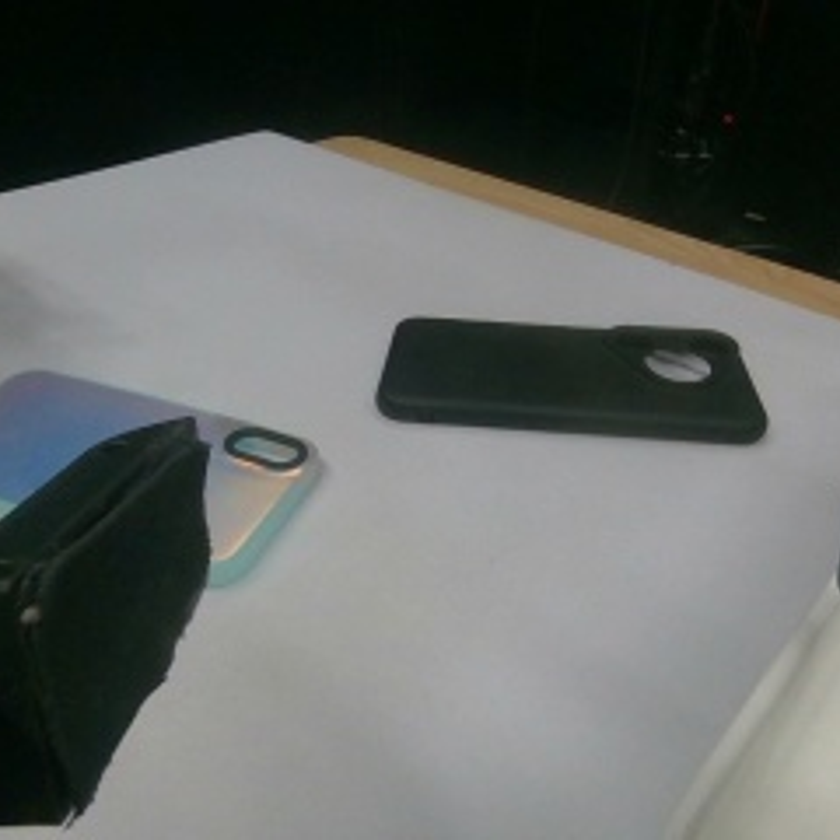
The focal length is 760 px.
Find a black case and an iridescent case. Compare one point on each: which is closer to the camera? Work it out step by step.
Black case: at (572, 372), depth ≈ 33.7 cm
Iridescent case: at (26, 435), depth ≈ 29.8 cm
Comparison: 29.8 < 33.7
Closer to the camera: iridescent case
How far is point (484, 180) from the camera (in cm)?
63.9
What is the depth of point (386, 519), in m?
0.275
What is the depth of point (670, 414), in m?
0.314
